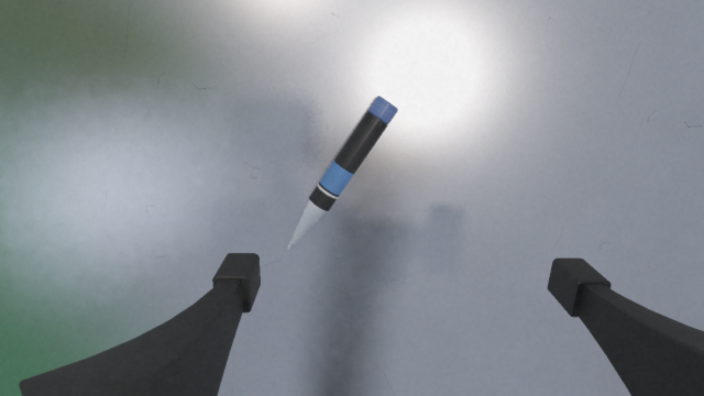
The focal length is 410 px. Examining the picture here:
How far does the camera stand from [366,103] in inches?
9.95

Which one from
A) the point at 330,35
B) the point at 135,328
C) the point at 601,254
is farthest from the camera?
the point at 135,328

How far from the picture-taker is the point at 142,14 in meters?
0.245

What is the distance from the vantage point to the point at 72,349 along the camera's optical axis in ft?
0.985

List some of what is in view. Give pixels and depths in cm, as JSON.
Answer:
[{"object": "marker", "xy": [345, 164], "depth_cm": 24.6}]

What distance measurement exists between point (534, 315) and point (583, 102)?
0.468 ft

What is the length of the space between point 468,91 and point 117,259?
0.842 ft

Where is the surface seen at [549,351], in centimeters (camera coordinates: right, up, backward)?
(13.8, -10.7, -28.8)

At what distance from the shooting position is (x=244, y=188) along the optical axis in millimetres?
268

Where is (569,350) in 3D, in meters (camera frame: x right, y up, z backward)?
(0.152, -0.106, -0.288)

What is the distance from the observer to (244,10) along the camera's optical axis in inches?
9.54

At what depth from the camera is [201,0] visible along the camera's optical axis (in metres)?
0.242

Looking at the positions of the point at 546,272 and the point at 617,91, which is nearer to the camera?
the point at 617,91

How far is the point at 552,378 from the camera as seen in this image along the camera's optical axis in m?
0.293

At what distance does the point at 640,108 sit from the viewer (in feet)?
0.814

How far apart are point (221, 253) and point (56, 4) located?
17.9 cm

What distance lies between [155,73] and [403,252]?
0.193 m

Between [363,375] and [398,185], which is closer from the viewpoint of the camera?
[398,185]
